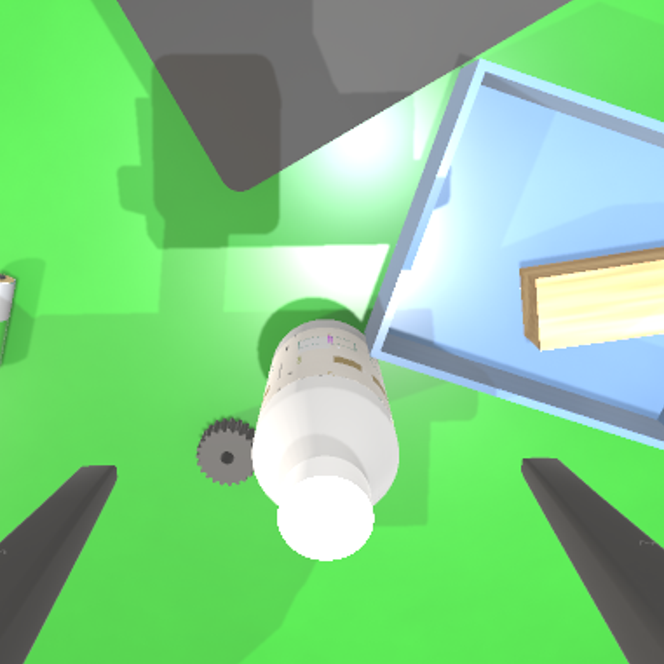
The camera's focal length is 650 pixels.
The tray located at (579, 204) appears at a camera distance of 30.9 centimeters.
The distance between the lens and the block located at (616, 297) is 29.5 centimeters.
Weighing the gear located at (227, 452) against the bottle located at (325, 440) for camera distance, the nearer is the bottle.
Between the spot at pixel (189, 283) and the spot at pixel (441, 647), the more distant from the lens is the spot at pixel (441, 647).
The spot at pixel (521, 284) is at a depth of 31.6 centimeters.
Measured from the camera, the spot at pixel (46, 279) is 31.8 centimeters away.
